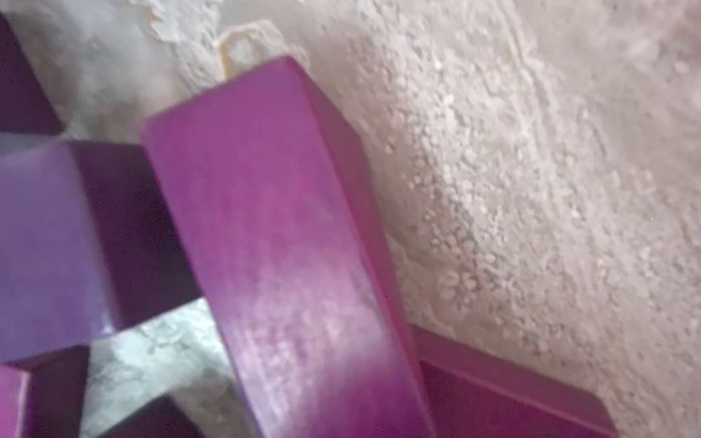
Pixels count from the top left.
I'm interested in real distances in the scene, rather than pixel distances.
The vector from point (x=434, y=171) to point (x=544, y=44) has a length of 33 millimetres.
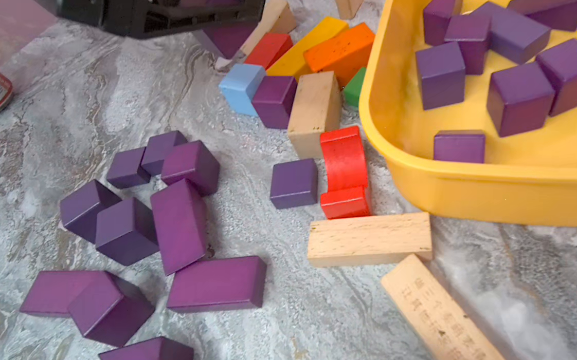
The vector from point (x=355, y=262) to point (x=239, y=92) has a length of 172 millimetres.
